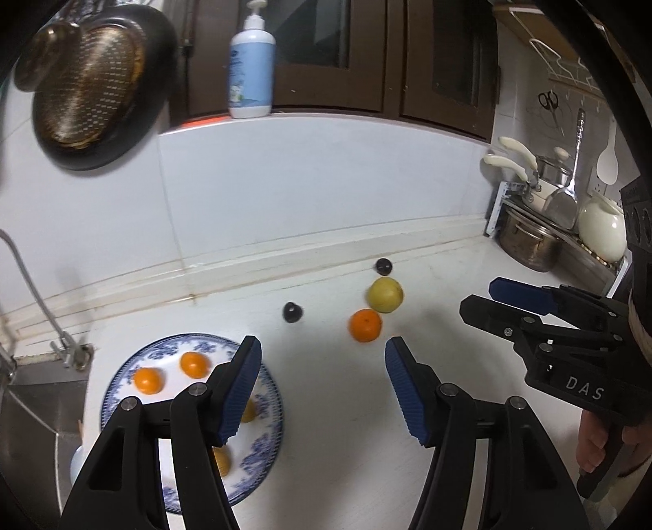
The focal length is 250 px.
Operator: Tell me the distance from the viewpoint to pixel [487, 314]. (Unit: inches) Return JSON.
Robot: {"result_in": 4.5}
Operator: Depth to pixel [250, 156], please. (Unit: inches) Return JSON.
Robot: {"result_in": 11.6}
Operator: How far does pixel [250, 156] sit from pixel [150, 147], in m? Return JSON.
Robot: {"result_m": 0.136}
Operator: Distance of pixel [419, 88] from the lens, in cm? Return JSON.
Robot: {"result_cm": 37.2}
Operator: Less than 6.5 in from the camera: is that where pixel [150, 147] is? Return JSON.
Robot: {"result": false}
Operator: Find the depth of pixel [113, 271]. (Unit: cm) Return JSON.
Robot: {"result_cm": 28.6}
